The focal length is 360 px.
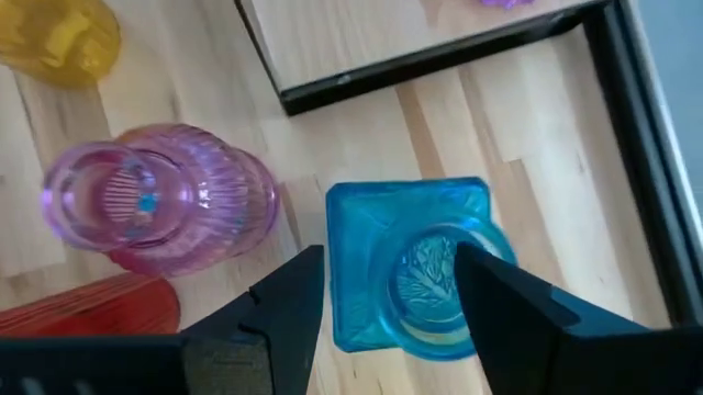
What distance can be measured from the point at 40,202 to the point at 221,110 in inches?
4.74

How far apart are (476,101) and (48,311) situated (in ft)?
0.817

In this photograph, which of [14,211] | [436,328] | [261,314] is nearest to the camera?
[261,314]

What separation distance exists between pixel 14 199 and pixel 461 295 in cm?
26.0

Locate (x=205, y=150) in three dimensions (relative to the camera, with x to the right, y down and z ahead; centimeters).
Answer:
(-5.7, -1.7, 13.1)

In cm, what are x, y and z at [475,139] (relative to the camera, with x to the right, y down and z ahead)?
(7.7, -3.8, 23.7)

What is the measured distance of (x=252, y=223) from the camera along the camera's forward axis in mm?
157

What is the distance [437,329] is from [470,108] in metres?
0.163

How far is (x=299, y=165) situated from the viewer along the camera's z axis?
0.743 ft

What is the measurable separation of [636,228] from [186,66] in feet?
1.049

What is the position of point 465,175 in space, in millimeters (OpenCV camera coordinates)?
(70, -15, 236)

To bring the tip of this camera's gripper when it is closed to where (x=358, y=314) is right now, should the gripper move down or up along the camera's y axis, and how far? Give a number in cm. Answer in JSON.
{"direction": "down", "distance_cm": 2.6}

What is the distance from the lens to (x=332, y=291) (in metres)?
0.140

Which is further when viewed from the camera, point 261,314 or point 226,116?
point 226,116

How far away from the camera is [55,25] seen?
6.69 inches

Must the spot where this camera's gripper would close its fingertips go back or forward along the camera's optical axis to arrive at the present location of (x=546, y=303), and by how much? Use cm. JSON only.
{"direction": "back", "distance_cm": 4.2}

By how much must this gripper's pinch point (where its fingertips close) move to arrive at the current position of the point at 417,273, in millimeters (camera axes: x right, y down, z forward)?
(10, 8, 15)

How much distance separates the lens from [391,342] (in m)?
0.136

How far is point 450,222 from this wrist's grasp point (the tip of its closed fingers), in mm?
33

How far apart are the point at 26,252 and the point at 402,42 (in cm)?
25.0

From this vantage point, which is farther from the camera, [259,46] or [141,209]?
[259,46]

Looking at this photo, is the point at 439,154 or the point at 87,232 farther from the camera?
the point at 439,154

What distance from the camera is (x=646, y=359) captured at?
0.144ft

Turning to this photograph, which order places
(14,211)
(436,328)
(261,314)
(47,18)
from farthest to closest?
(14,211), (47,18), (436,328), (261,314)

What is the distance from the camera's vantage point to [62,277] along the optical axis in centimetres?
21.1

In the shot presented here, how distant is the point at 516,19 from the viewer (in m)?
0.194

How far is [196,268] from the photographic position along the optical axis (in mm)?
134
